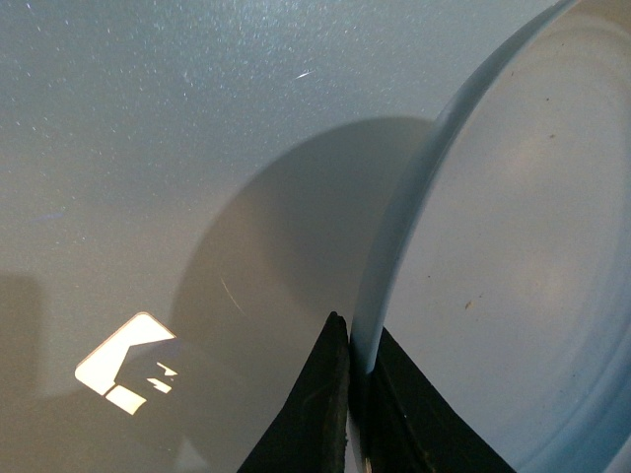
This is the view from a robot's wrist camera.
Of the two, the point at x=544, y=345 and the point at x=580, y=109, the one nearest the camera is the point at x=580, y=109.
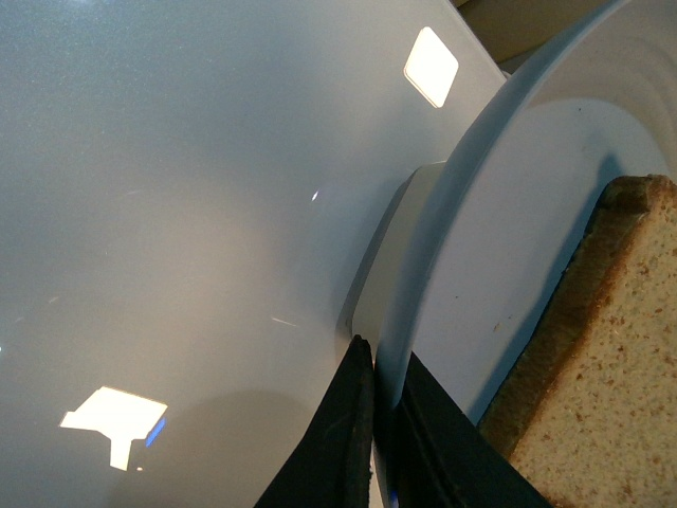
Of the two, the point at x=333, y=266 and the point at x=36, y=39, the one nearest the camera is the point at x=36, y=39.
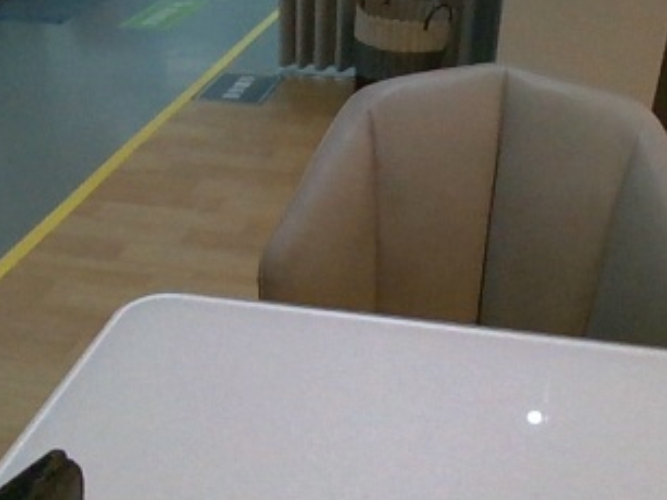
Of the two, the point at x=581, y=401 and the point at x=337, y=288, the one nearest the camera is the point at x=581, y=401.
